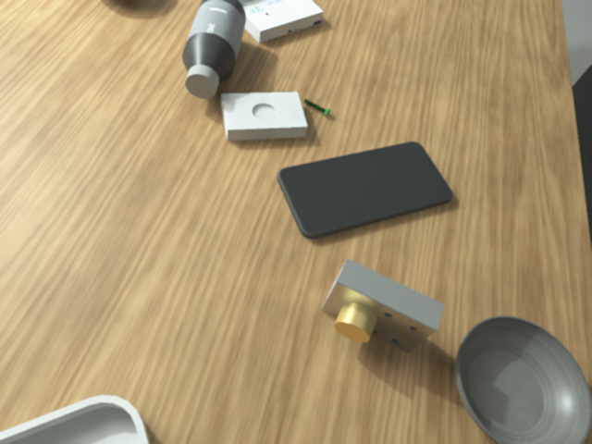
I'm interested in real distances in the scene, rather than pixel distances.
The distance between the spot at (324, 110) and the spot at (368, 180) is 10 centimeters.
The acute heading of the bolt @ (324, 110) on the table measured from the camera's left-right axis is 30°.
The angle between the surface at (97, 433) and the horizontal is 0°.
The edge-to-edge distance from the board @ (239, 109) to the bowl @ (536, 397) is 23 centimeters.
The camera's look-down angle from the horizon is 57°.
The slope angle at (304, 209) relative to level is 0°.
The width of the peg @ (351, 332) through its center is 3 centimeters.
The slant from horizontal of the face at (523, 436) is 32°.
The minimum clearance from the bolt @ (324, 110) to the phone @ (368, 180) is 6 centimeters.
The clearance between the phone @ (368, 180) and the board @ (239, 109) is 4 centimeters.
